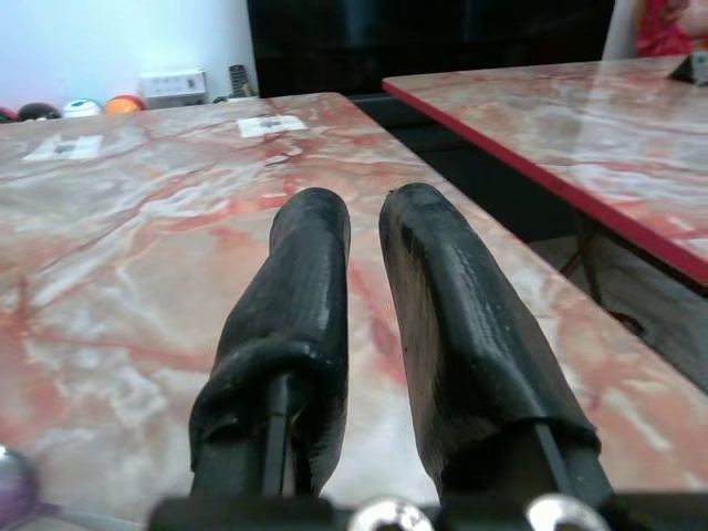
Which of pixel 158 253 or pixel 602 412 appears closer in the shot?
pixel 602 412

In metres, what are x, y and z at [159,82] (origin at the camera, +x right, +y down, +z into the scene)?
(-0.519, -0.483, 1.187)

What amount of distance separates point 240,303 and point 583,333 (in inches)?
10.39

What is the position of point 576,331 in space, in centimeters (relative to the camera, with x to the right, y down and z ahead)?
(14.2, 4.4, 27.8)

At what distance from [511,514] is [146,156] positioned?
2.133 ft

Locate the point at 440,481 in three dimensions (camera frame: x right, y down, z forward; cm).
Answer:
(1.5, 3.7, 7.4)

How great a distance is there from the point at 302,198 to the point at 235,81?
133.3 centimetres

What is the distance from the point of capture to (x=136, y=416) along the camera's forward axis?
233mm

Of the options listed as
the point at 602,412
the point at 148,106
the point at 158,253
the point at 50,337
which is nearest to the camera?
the point at 602,412

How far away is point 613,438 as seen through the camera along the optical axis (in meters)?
0.21

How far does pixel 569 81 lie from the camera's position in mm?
880

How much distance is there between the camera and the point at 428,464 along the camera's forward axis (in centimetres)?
7.7

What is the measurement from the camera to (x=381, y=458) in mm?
207

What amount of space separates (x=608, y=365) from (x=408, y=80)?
0.78m

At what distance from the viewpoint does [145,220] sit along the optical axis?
16.91 inches

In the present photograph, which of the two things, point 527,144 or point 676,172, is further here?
point 527,144

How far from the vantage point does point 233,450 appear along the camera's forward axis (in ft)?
0.22

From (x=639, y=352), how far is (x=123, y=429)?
0.960ft

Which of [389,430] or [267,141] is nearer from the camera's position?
[389,430]

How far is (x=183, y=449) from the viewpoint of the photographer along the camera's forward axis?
216 mm

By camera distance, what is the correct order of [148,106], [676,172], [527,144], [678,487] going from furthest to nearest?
[148,106] > [527,144] > [676,172] > [678,487]

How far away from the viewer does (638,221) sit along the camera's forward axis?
374 mm

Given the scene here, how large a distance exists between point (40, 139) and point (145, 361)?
61.1 centimetres
